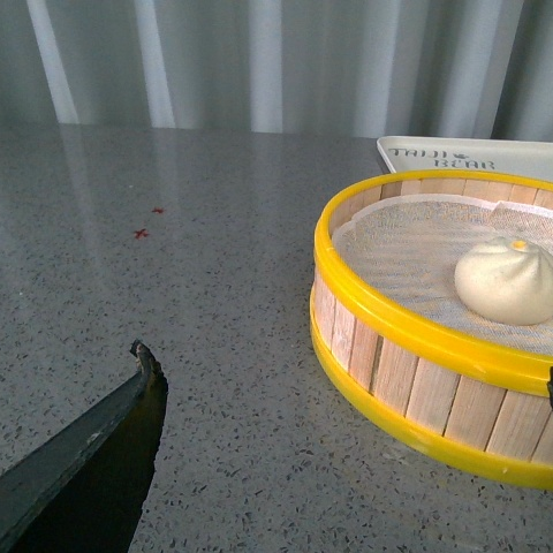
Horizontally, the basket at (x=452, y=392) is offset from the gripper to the right.
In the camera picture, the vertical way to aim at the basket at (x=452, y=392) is down.
